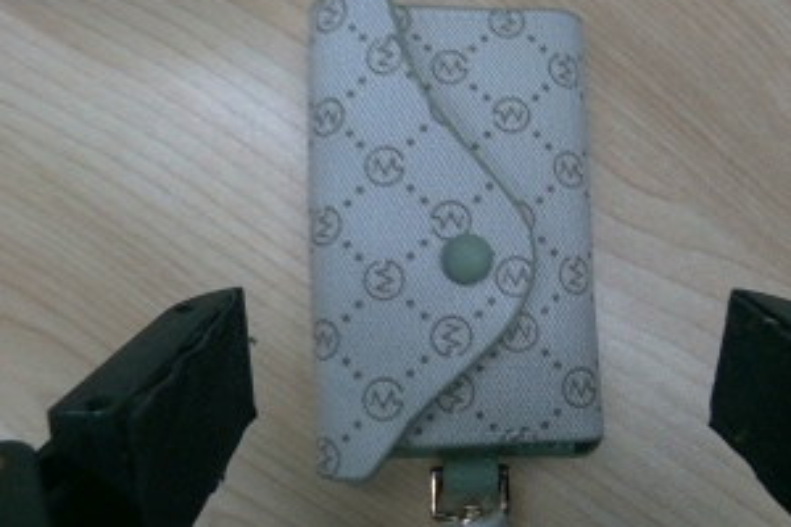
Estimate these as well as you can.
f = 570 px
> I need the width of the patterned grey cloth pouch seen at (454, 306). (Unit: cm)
6.1 centimeters
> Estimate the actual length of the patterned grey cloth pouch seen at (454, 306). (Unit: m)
0.098 meters
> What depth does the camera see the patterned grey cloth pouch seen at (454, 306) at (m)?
0.113 meters
